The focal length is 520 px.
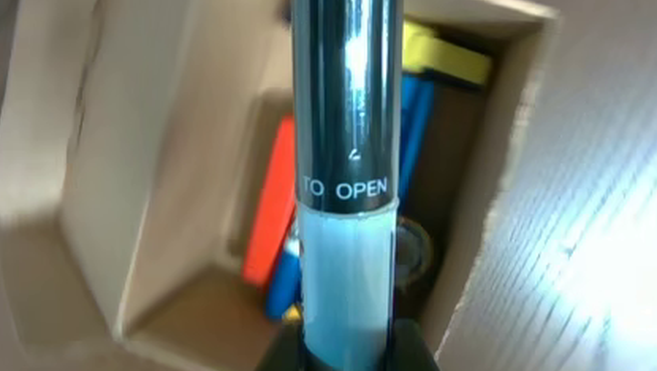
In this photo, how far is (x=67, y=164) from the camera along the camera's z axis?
1.070 feet

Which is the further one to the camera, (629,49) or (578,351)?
(578,351)

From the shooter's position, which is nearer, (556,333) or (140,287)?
(140,287)

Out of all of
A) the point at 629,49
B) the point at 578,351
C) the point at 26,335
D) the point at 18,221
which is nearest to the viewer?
the point at 26,335

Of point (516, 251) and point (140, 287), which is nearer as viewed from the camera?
point (140, 287)

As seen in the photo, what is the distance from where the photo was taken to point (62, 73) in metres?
0.31

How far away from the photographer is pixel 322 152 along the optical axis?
0.223 feet

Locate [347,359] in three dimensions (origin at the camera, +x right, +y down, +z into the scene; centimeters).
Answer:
(0.3, 2.6, 7.6)

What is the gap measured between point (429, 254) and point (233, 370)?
0.11 metres

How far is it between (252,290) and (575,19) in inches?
9.40

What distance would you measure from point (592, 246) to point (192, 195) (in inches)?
8.84

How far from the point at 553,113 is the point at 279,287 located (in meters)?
0.18

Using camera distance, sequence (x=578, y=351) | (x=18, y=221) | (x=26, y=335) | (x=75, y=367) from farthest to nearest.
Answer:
1. (x=75, y=367)
2. (x=18, y=221)
3. (x=578, y=351)
4. (x=26, y=335)

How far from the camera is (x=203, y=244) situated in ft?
1.00

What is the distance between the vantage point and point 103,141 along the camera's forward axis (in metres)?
0.27

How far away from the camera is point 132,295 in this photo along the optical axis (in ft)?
0.79

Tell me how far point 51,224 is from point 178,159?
0.15 m

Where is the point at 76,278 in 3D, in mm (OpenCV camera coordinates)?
(-137, 50, 282)

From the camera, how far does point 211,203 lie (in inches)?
11.71

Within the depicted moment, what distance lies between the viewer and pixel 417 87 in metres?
0.28

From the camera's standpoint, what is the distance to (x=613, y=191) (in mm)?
284

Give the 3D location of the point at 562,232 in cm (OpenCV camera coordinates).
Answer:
(13.4, 2.7, 29.2)

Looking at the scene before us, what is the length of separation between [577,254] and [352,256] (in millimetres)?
263
